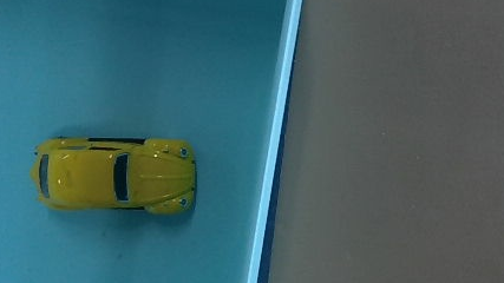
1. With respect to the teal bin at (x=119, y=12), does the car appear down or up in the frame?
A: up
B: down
B
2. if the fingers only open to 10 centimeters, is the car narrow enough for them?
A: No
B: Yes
B
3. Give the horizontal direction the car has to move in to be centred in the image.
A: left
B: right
B
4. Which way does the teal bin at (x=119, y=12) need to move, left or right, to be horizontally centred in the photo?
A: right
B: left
A
